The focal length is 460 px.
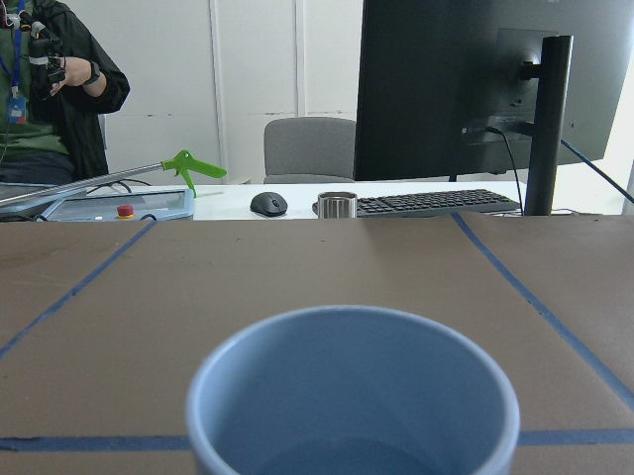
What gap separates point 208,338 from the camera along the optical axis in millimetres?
332

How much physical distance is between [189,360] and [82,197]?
2.858 ft

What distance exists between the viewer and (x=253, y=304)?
0.383 meters

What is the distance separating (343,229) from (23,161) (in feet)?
4.461

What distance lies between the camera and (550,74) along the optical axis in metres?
0.640

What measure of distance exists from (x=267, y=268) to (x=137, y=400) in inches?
8.12

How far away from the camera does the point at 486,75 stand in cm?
67.5

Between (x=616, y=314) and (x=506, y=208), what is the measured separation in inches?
26.93

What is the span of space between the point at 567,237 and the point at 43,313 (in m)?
0.546

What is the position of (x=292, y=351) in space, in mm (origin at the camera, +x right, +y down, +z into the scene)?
(-8, 38, 151)

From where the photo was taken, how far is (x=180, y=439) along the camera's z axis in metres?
0.238

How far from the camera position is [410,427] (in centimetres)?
15.7

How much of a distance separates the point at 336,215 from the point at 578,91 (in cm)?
46.6

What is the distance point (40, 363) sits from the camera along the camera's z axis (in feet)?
1.000

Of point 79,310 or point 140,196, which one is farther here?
point 140,196

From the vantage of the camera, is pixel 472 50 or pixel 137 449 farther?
pixel 472 50

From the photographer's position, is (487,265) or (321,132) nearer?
(487,265)

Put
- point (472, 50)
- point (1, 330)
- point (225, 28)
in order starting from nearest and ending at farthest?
point (1, 330) < point (472, 50) < point (225, 28)

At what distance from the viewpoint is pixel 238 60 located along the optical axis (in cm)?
233.0

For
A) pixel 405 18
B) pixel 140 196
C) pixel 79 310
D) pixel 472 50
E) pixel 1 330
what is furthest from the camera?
pixel 140 196

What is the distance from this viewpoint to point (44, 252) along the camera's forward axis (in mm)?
507

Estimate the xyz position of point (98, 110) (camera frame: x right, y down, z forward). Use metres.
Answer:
(-0.782, -0.448, 1.631)

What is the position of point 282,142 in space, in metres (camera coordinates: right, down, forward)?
(-0.151, -0.399, 1.961)
